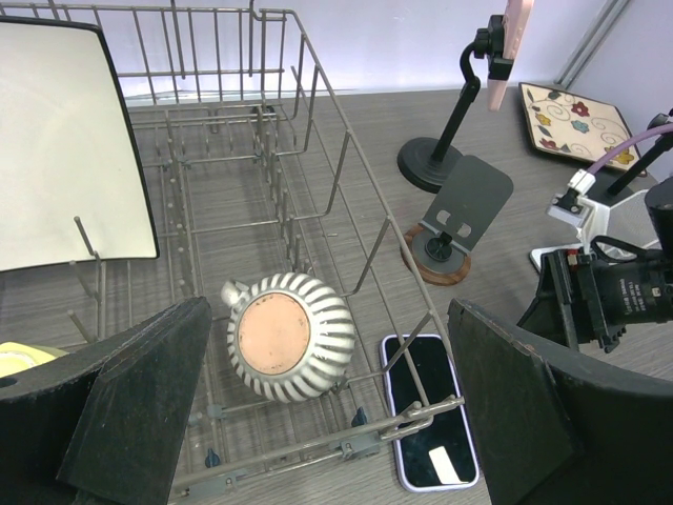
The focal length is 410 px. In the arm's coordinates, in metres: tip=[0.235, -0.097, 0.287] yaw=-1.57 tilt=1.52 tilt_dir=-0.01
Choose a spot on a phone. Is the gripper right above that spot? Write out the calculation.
Phone: pixel (435, 458)
Going straight down, the gripper lands at: (280, 453)
Error right in the picture ≈ 0.143 m
Error up in the picture ≈ 0.001 m
Picture right, in the arm's axes = (cos(yaw), sin(yaw)) = (cos(-1.57), sin(-1.57)) = (0.001, -1.000)
Picture up, in the arm's axes = (-sin(yaw), cos(yaw)) = (1.000, 0.001)
Move = error right * picture right + error up * picture up = 0.143 * (0.001, -1.000) + 0.001 * (1.000, 0.001) = (0.001, -0.143) m
Goal = tip + move = (0.235, -0.097) + (0.001, -0.143) = (0.236, -0.240) m
Length of the move = sqrt(0.001^2 + (-0.143)^2) = 0.143 m
Lined up (within 0.02 m)? 0.143 >= 0.02, so no
